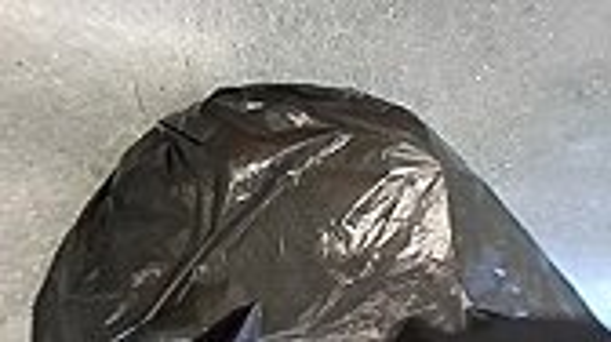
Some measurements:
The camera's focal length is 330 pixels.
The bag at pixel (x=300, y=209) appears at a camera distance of 5.4 inches.
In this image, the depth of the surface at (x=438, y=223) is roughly 5.5 inches.
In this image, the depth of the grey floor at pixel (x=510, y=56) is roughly 19.4 inches.
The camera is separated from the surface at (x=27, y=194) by 9.6 inches.
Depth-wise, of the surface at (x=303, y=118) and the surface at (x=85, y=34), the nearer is the surface at (x=303, y=118).
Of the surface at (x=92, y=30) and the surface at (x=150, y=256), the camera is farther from the surface at (x=92, y=30).
